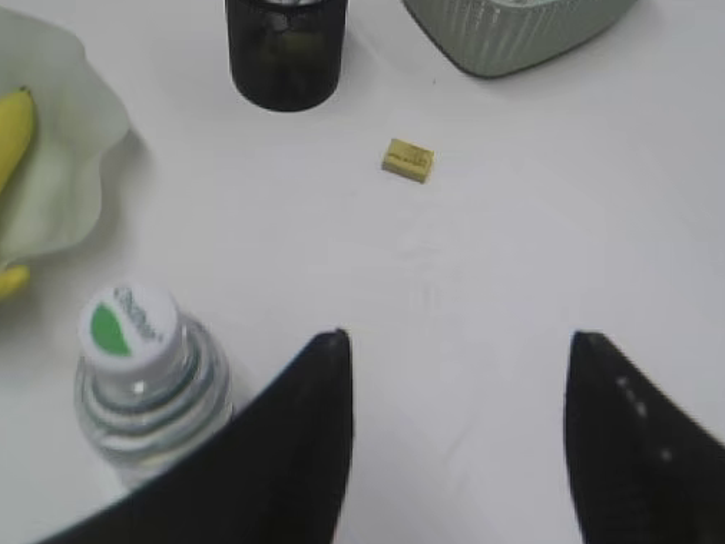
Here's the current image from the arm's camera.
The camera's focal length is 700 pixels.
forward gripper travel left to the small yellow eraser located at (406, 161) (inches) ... 14.3
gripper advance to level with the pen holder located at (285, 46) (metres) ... 0.356
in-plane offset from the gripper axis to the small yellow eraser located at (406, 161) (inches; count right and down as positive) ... -1.2, 3.1
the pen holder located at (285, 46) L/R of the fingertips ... left
